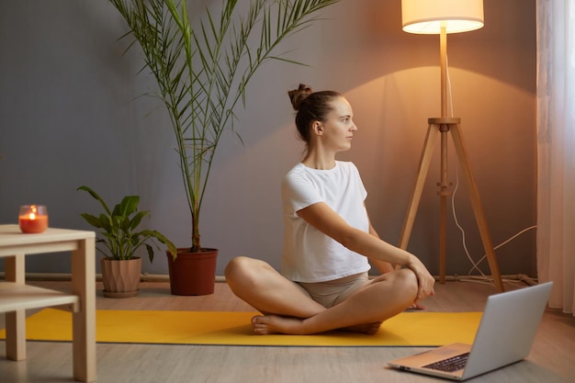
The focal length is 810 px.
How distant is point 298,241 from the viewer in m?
2.95

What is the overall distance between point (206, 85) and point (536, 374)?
2.39 meters

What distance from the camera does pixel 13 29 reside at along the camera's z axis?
4258 mm

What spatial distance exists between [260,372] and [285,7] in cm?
217

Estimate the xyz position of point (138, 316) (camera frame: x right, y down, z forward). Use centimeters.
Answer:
(-60, 50, 328)

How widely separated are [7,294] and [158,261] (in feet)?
6.44

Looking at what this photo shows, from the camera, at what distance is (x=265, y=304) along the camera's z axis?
9.45 feet

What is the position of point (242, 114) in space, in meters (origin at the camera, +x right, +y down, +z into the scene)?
(-0.23, -0.40, 4.23)

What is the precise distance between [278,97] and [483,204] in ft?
3.93

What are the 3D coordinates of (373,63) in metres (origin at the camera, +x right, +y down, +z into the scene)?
(0.44, -0.66, 4.19)

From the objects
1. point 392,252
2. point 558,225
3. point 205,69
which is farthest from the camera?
point 205,69

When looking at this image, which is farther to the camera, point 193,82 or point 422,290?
point 193,82

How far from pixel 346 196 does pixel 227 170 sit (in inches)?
53.5

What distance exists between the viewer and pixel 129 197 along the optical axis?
12.7 feet

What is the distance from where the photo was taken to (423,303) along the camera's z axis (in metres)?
3.58

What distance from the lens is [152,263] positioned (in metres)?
4.25

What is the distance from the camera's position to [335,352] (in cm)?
267

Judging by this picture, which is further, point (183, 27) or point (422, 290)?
point (183, 27)

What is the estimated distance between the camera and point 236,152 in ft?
13.9

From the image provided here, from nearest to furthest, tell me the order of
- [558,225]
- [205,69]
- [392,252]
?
[392,252]
[558,225]
[205,69]

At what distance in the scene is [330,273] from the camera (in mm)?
2898

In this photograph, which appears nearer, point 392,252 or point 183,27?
point 392,252

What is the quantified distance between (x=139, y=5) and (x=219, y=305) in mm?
1606
